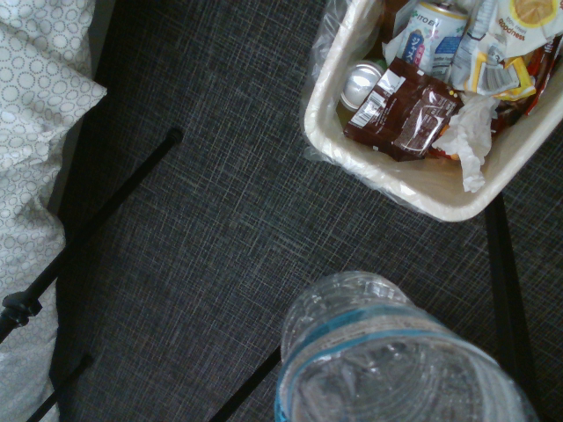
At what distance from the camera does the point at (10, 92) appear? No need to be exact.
About 26 in.
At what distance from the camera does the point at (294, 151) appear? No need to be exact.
About 39 in.
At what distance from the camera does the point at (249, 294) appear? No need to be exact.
About 45 in.
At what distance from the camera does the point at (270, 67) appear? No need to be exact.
About 37 in.
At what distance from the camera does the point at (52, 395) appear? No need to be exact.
About 50 in.
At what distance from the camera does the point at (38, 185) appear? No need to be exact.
About 32 in.
